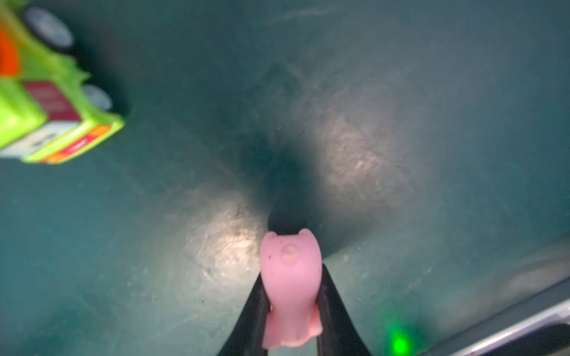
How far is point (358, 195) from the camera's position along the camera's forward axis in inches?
3.55

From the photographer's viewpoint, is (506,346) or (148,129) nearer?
(148,129)

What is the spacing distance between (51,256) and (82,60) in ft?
0.306

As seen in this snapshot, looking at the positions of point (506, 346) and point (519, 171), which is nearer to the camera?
point (519, 171)

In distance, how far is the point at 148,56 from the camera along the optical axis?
0.072m

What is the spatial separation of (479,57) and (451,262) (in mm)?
91

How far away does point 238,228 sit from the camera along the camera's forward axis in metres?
0.096

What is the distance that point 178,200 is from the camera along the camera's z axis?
91 mm

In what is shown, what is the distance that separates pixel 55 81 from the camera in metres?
0.061

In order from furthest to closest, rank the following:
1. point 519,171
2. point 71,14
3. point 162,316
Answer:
point 162,316, point 519,171, point 71,14

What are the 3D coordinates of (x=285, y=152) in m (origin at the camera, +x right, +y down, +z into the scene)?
(0.000, -0.004, 0.084)

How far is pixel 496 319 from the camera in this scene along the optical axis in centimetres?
11.7

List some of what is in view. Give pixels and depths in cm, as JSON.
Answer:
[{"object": "pig", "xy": [289, 268], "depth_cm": 6.8}]

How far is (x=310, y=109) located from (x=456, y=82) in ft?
0.187

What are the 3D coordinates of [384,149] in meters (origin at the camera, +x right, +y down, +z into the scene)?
(0.041, -0.005, 0.084)

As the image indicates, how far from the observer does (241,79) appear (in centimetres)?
7.6

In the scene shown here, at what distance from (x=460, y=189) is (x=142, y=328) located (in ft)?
0.597

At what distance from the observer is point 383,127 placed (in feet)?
0.267
